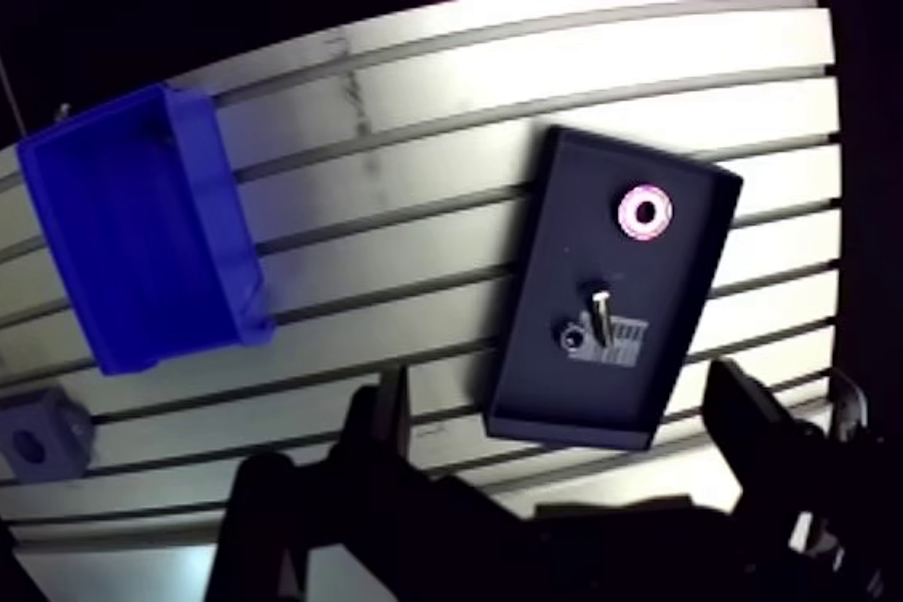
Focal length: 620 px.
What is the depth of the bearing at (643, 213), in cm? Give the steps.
Real size: about 3.6 cm
Endpoints: (632, 238), (657, 187)
Apparent size = sqrt((657 - 632)^2 + (238 - 187)^2) = 57 px
Distance = focal length * real size / apparent size = 620 * 3.6 / 57 = 39.2 cm
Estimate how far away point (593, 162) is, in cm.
36.7
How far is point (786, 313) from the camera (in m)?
0.424
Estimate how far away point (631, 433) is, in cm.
42.4
